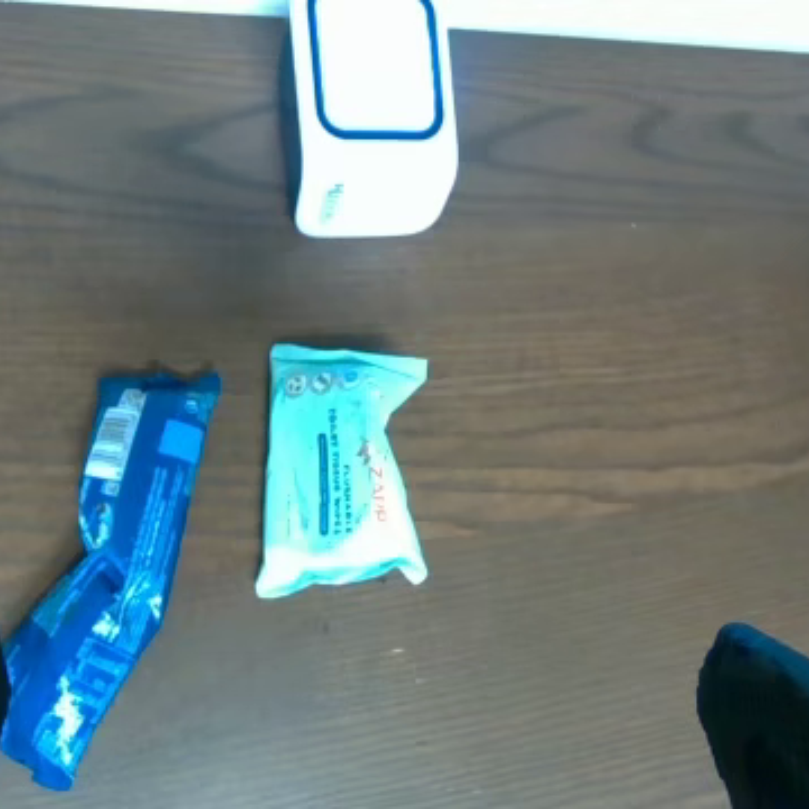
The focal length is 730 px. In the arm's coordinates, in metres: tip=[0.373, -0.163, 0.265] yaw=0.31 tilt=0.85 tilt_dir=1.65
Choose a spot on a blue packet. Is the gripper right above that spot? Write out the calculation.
Blue packet: at (77, 648)
Going straight down, the gripper lands at: (197, 679)
Error right in the image ≈ -0.053 m
Error up in the image ≈ 0.012 m
Image right, in the arm's axes = (cos(yaw), sin(yaw)) = (cos(0.31), sin(0.31)) = (0.952, 0.305)
Image up, in the arm's axes = (-sin(yaw), cos(yaw)) = (-0.305, 0.952)
Move = error right · image right + error up · image up = -0.053 · (0.952, 0.305) + 0.012 · (-0.305, 0.952) = (-0.054, -0.005) m
Target = tip + move = (0.373, -0.163) + (-0.054, -0.005) = (0.319, -0.168) m
Length of the move = √((-0.054)² + (-0.005)²) = 0.054 m
Lined up (within 0.02 m)? 0.054 ≥ 0.02, so no
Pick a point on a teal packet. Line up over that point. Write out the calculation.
Teal packet: at (340, 538)
Going straight down, the gripper lands at: (197, 679)
Error right in the image ≈ 0.058 m
Error up in the image ≈ 0.062 m
Image right, in the arm's axes = (cos(yaw), sin(yaw)) = (cos(0.31), sin(0.31)) = (0.952, 0.305)
Image up, in the arm's axes = (-sin(yaw), cos(yaw)) = (-0.305, 0.952)
Move = error right · image right + error up · image up = 0.058 · (0.952, 0.305) + 0.062 · (-0.305, 0.952) = (0.036, 0.077) m
Target = tip + move = (0.373, -0.163) + (0.036, 0.077) = (0.409, -0.086) m
Length of the move = √(0.036² + 0.077²) = 0.085 m
Lined up to begin with (within 0.02 m)? 0.085 ≥ 0.02, so no
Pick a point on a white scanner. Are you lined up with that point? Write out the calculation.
White scanner: at (367, 57)
Going straight down, the gripper lands at: (197, 679)
Error right in the image ≈ 0.057 m
Error up in the image ≈ 0.308 m
Image right, in the arm's axes = (cos(yaw), sin(yaw)) = (cos(0.31), sin(0.31)) = (0.952, 0.305)
Image up, in the arm's axes = (-sin(yaw), cos(yaw)) = (-0.305, 0.952)
Move = error right · image right + error up · image up = 0.057 · (0.952, 0.305) + 0.308 · (-0.305, 0.952) = (-0.040, 0.311) m
Target = tip + move = (0.373, -0.163) + (-0.040, 0.311) = (0.333, 0.148) m
Length of the move = √((-0.040)² + 0.311²) = 0.314 m
Lined up (within 0.02 m)? 0.314 ≥ 0.02, so no
